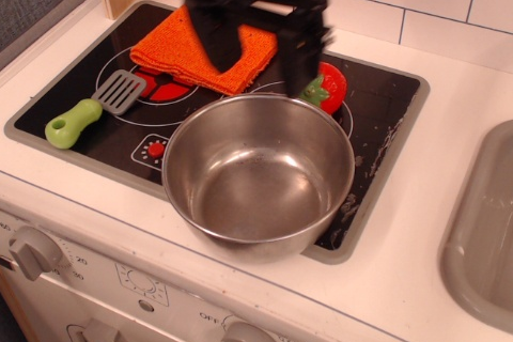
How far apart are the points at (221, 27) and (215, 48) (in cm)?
1.4
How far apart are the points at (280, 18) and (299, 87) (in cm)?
3.9
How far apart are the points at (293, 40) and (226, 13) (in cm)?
5.6
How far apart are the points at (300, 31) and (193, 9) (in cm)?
7.2
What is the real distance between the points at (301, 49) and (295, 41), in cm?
0.9
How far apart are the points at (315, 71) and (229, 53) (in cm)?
6.1
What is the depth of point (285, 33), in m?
0.339
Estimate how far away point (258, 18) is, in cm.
36.0
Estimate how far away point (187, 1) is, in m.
0.377
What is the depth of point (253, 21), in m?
0.364
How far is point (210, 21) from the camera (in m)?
0.383
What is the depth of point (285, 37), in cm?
34.0
